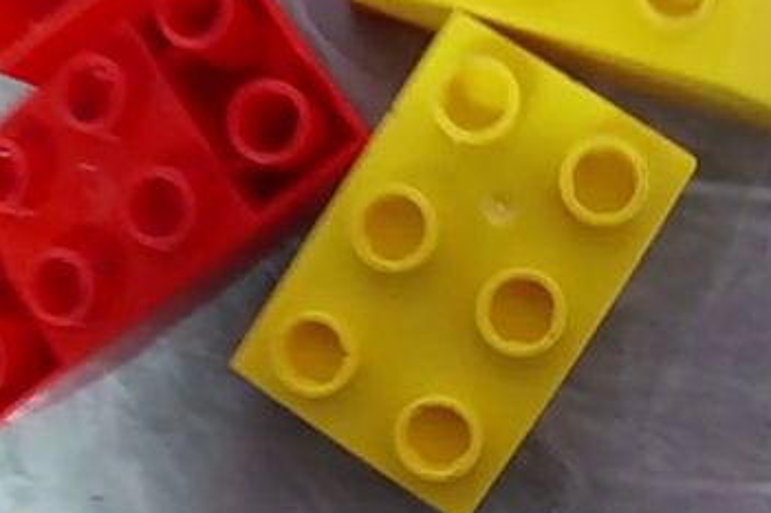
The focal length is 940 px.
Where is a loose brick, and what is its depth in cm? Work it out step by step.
Pixel: (468, 267)
Edge pixels: (346, 450), (579, 84)
Size in the image = sqrt((579 - 346)^2 + (450 - 84)^2) = 434 px
True size: about 4.7 cm
Depth = focal length * true size / size in the image = 940 * 4.7 / 434 = 10.2 cm
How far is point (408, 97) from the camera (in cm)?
10.2
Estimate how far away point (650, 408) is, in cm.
11.3
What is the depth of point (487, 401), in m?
0.10
